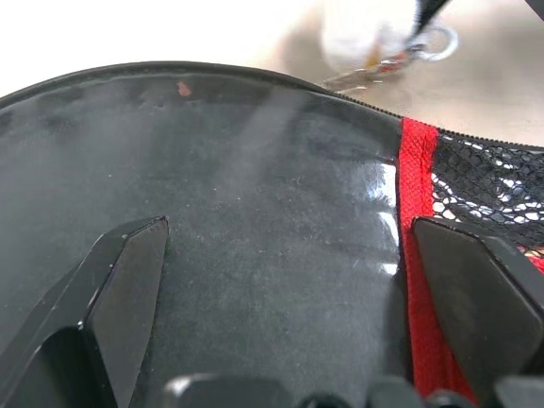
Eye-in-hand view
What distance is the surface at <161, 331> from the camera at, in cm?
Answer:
9.5 centimetres
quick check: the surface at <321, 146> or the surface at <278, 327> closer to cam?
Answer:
the surface at <278, 327>
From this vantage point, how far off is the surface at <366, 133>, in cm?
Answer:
12.9 centimetres
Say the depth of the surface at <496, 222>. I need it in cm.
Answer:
11.1 centimetres
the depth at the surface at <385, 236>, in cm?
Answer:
11.0 centimetres
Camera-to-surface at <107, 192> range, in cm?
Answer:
12.2 centimetres
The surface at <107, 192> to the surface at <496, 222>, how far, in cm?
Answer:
12.2 centimetres
